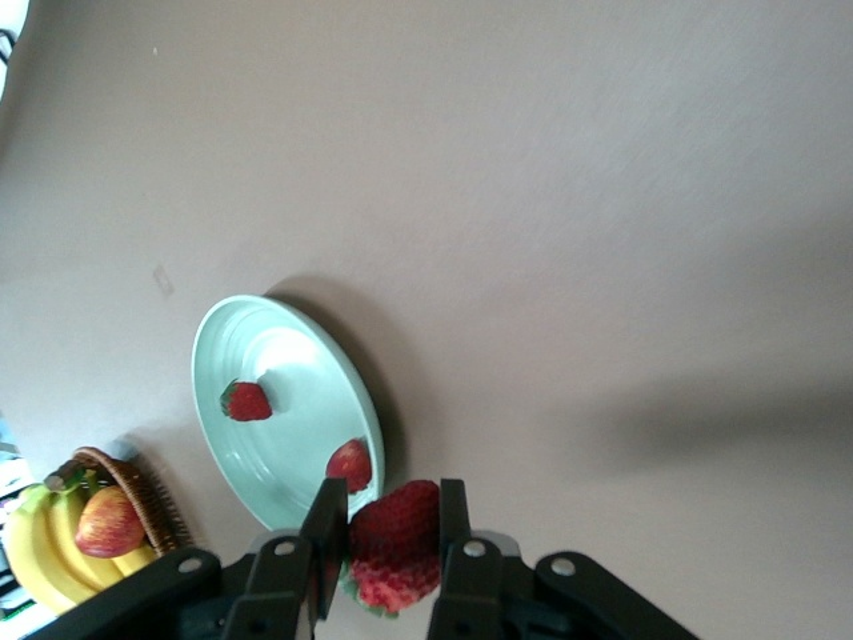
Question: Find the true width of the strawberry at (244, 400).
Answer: Approx. 34 mm.

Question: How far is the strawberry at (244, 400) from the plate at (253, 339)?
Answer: Approx. 46 mm.

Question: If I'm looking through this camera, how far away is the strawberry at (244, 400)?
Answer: Approx. 385 mm.

